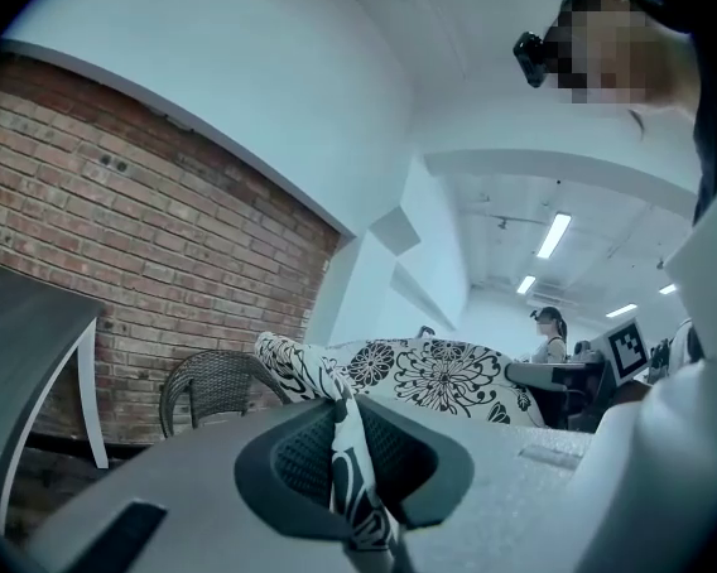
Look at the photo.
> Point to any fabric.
(x=347, y=460)
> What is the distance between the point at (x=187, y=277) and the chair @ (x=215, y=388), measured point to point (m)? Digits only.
0.454
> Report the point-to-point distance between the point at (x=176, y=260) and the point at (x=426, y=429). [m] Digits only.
0.863
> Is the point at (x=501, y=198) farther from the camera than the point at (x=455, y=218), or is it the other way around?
point at (x=455, y=218)
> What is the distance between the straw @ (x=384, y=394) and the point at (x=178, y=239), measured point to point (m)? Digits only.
Not in view
